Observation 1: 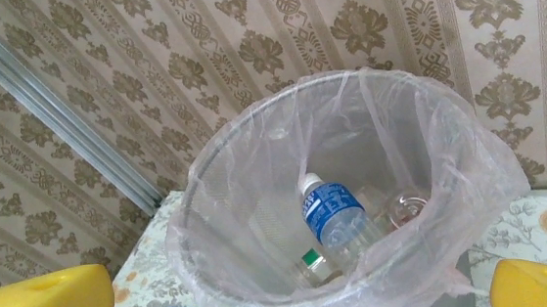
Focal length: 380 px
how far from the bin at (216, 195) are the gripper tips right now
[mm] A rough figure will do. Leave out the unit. 321
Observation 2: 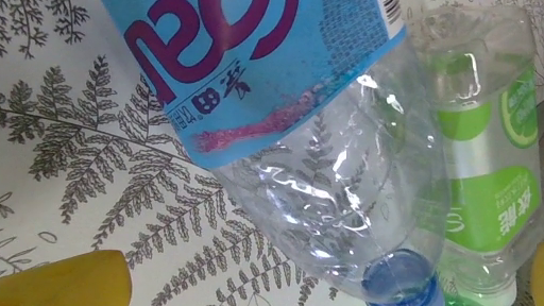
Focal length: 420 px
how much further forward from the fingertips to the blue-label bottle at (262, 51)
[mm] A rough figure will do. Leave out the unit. 24
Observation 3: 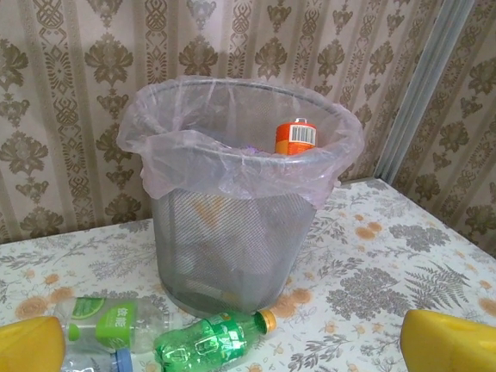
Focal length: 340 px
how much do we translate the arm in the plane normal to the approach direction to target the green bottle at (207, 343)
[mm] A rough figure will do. 21 left, then 248 down
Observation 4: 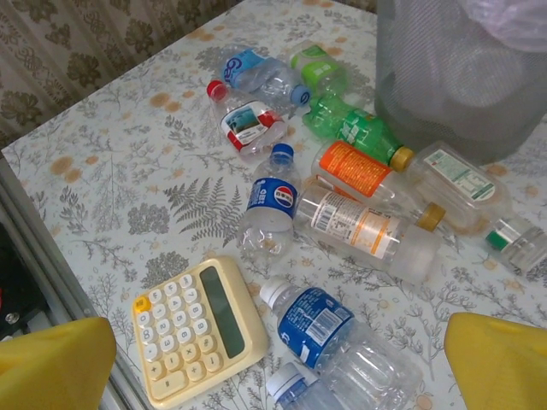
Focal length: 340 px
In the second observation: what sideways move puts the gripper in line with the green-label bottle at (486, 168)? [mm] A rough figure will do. 63 right
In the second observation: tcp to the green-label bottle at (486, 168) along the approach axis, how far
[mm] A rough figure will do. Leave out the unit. 68
